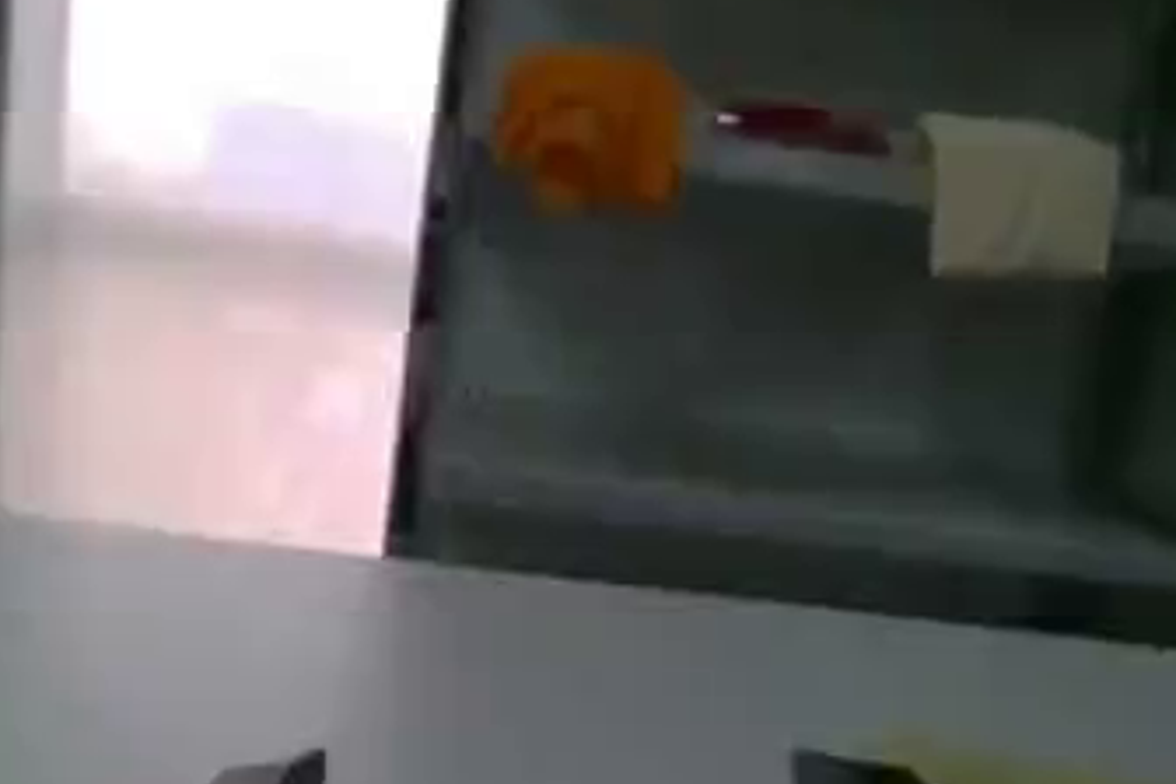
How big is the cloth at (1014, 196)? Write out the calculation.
True size ≈ 19.2 cm
Endpoints: (936, 196), (1118, 196)
Size in pixels = 1118 - 936 = 182 px
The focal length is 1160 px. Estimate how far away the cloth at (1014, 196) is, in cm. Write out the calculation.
Distance from the camera = focal length * true size / size in pixels = 1160 * 19.2 / 182 = 122.4 cm
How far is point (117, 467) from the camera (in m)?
1.780
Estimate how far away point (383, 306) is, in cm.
170.4
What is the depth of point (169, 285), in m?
1.715
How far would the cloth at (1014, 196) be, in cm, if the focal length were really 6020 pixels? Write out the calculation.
Distance from the camera = focal length * true size / size in pixels = 6020 * 19.2 / 182 = 635.1 cm
